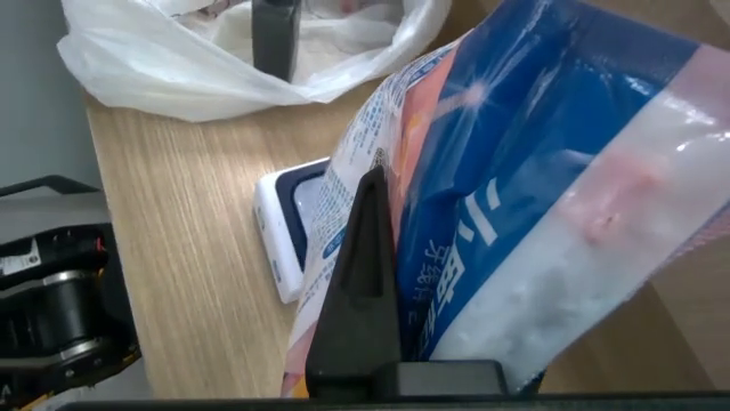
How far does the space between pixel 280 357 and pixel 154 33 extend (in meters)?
0.253

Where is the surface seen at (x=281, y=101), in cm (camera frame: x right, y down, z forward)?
(-7.7, -9.4, 34.1)

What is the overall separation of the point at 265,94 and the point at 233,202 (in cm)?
10.3

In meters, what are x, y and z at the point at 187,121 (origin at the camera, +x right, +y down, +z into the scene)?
(-0.152, -0.071, 0.318)

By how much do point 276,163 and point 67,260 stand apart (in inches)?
23.34

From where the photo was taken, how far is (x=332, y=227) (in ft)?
0.455

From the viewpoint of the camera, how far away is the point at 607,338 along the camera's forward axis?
14.72 inches

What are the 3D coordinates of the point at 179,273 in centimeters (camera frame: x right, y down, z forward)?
(-13.9, 5.2, 27.7)

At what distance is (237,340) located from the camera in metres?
0.273

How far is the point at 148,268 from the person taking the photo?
0.892ft

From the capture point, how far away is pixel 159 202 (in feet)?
0.950

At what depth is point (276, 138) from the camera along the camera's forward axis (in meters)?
0.337

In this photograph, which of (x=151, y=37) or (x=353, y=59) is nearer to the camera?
(x=151, y=37)

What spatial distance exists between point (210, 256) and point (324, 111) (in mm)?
174

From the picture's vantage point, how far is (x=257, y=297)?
286 mm

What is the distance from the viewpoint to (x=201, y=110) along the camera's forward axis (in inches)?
12.79

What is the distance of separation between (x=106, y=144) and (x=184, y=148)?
0.057 m

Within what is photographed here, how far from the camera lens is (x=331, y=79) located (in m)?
0.363

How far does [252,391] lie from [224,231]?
12.1 centimetres
